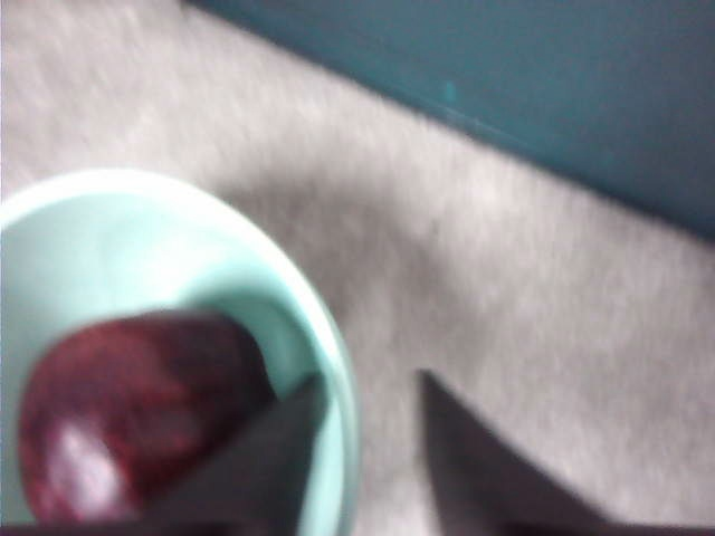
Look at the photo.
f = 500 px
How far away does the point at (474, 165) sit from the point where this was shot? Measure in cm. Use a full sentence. Looking through the camera, the point at (474, 165) is about 15.4 cm away.
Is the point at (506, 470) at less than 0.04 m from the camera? no
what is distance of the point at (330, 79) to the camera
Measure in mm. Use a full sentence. The point at (330, 79) appears at a camera distance of 167 mm.
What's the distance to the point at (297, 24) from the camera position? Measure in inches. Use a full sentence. The point at (297, 24) appears at a camera distance of 6.6 in.
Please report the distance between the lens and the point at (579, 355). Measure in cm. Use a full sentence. Seen from the camera, the point at (579, 355) lies at a depth of 14.2 cm.
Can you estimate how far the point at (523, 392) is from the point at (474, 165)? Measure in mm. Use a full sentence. The real-world distance between the point at (474, 165) and the point at (523, 392) is approximately 69 mm.
